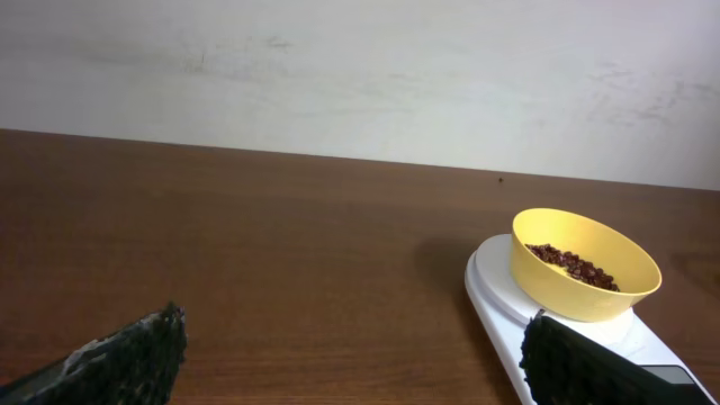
Input: Along the tool's pointing axis, how far past the tip is the bowl @ (543, 225)? Give it in cm. Round it.
Output: 25
Input: What is the Euclidean distance from the gripper fingertips to the scale @ (506, 308)? Give it in cm. Round it.
Output: 26
Input: Which direction, left or right, aligns the end effector with the bowl @ (543, 225)?
Output: right
